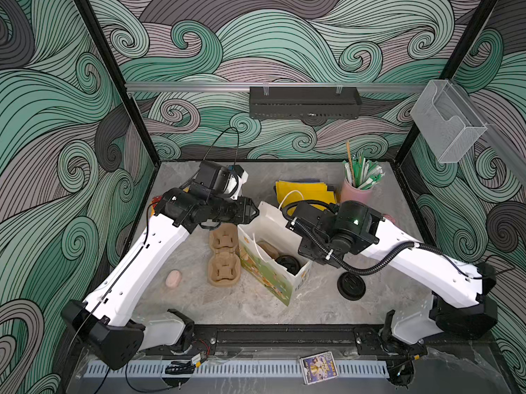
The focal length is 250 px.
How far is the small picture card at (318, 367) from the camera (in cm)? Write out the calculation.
Edges: (301, 372), (335, 362)
True size ≈ 9.7 cm
Size in pixels = sqrt((335 - 301)^2 + (372 - 362)^2) = 35 px
Distance = focal length * true size / size in pixels = 250 * 9.7 / 35 = 69.3 cm
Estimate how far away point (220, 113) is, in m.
1.09
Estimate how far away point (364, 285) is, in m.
0.84
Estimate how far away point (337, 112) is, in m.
0.94
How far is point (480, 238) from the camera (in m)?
0.81
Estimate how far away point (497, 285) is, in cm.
74.7
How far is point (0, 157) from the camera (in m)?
0.54
